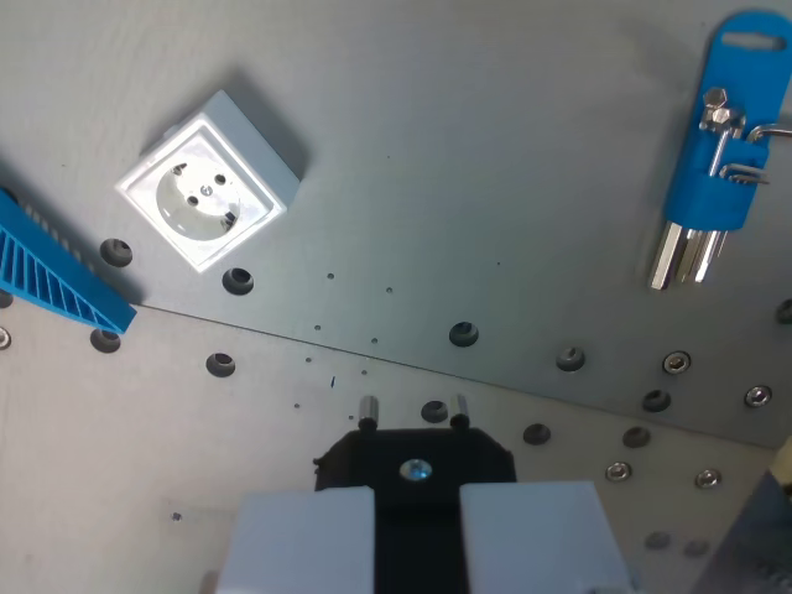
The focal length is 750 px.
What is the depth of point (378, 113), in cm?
40.2
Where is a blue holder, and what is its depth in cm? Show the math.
Pixel: (40, 272)
Endpoints: (26, 300), (68, 253)
Apparent span = sqrt((68 - 26)^2 + (300 - 253)^2) = 63 px
Physical span ≈ 3.4 cm
Distance from the camera = focal length * physical span / apparent span = 750 * 3.4 / 63 = 40.5 cm
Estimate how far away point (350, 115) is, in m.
0.402
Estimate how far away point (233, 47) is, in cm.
38.5
